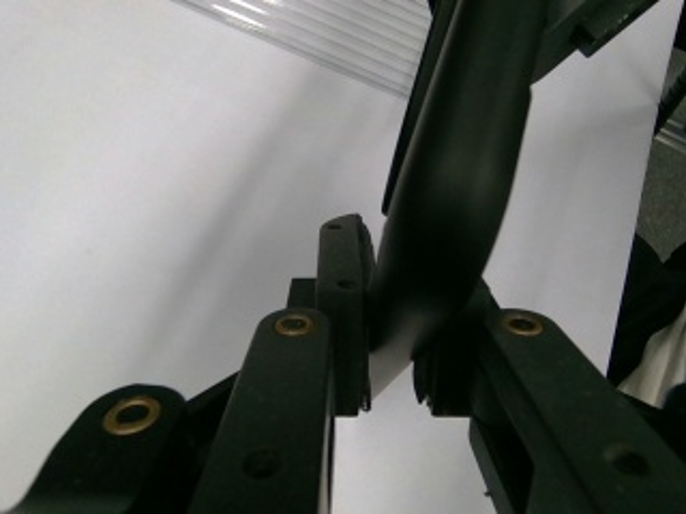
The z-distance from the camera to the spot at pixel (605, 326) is 25.1 centimeters.
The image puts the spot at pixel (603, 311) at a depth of 25.4 centimeters.
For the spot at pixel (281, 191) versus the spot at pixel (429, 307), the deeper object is the spot at pixel (281, 191).
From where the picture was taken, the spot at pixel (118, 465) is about 5.2 centimeters away.
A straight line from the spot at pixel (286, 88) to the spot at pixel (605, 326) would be 22.6 centimeters long.
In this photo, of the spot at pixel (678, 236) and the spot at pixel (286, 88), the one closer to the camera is the spot at pixel (286, 88).
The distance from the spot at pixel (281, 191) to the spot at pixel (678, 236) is 121.9 centimeters.
